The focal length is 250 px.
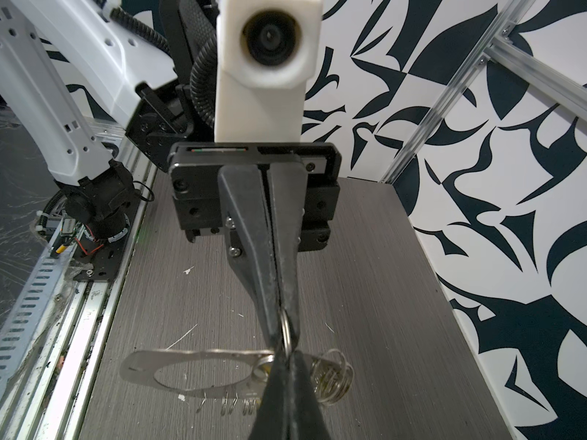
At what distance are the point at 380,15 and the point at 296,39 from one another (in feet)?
1.957

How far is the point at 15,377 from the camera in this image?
1.022 feet

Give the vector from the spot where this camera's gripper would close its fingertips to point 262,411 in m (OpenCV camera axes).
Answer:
(-0.005, -0.003, -0.028)

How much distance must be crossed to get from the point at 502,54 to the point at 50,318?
975 millimetres

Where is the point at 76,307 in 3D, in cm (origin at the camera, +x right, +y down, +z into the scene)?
(-34.1, 12.8, 37.8)

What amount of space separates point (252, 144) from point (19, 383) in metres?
0.443

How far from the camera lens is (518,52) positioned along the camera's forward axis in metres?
0.527

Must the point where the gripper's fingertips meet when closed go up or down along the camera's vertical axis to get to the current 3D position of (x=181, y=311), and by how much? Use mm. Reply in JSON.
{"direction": "down", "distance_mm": 97}

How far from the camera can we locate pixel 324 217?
173mm

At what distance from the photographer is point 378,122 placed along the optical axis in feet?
2.419

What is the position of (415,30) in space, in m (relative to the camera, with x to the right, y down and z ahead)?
(0.276, -0.403, 0.570)

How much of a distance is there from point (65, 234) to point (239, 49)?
496mm

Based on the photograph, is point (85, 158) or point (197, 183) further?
point (85, 158)

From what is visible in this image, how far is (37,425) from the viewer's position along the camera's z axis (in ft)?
0.967

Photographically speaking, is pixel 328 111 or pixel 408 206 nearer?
pixel 328 111

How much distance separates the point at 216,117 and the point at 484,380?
687 mm

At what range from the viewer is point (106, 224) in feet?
1.362

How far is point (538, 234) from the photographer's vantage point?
19.34 inches

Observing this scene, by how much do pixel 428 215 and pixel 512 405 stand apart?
43.3 centimetres

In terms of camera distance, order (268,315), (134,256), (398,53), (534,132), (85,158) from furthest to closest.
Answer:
(398,53), (534,132), (134,256), (85,158), (268,315)

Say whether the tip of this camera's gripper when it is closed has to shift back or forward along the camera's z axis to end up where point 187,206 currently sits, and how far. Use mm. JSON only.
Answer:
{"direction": "forward", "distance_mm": 50}

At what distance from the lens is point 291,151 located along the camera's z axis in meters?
0.152

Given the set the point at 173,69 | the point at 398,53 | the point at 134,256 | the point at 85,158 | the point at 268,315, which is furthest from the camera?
the point at 398,53

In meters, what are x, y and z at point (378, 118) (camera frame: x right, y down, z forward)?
(0.248, -0.277, 0.729)

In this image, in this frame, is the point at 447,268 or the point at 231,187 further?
the point at 447,268

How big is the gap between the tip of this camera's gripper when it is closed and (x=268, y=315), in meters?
0.018

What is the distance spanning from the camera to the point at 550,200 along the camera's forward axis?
47.9 cm
